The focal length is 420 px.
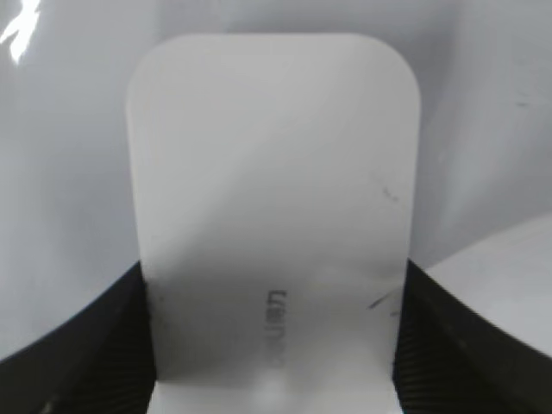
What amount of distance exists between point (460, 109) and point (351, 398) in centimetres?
7.9

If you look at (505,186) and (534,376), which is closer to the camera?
(534,376)

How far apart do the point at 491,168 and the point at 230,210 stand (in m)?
0.07

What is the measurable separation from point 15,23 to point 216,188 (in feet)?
0.24

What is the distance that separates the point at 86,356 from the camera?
72 millimetres

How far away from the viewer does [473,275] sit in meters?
0.13

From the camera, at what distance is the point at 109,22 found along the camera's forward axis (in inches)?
4.29

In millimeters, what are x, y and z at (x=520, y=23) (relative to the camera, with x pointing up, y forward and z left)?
(39, 99, -57)

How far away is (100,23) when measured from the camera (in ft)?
0.36

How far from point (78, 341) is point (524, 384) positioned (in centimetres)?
7.3

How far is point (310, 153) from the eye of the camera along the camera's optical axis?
89 mm

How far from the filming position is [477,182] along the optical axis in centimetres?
11.5

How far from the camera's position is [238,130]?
0.09m

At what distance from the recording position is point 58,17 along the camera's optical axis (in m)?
0.11

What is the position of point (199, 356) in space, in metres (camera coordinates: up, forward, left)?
(-0.041, 0.105, 0.019)

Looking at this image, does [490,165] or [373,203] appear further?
[490,165]
